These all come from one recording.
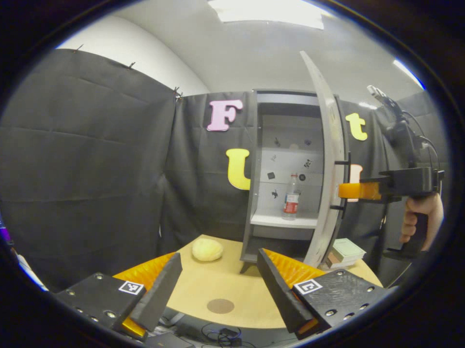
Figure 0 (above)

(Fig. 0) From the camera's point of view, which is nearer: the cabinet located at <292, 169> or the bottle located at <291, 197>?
the bottle

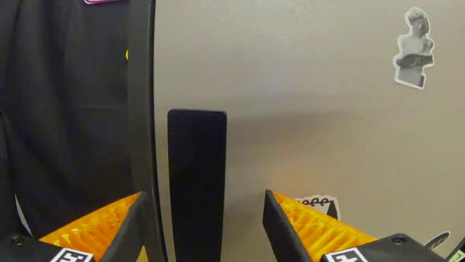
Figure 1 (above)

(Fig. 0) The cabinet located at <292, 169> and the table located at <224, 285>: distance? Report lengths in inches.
about 30.7 in

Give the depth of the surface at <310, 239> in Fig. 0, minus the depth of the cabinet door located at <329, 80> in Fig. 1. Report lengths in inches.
24.0 in

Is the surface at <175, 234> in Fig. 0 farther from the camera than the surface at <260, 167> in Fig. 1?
yes

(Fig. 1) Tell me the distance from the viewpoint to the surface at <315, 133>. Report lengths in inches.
about 5.9 in

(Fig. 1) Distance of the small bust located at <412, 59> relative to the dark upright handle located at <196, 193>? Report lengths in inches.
about 7.3 in

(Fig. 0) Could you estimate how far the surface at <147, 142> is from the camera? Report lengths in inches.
about 40.1 in

